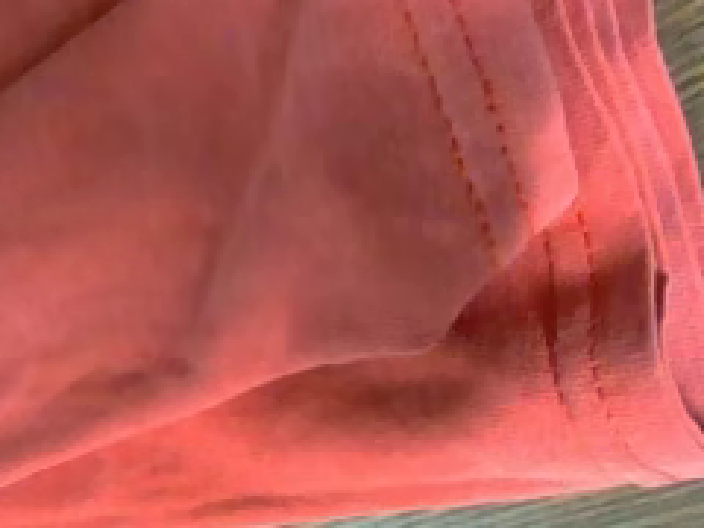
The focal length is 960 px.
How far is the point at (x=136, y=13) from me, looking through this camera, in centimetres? 15.4 centimetres
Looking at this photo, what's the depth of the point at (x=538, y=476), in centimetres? 14.7 centimetres
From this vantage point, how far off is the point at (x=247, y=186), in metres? 0.151 metres
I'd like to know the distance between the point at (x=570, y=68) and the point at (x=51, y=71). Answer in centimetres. 9.0 centimetres
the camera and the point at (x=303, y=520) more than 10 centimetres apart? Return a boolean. True
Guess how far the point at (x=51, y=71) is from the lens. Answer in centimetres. 16.5 centimetres
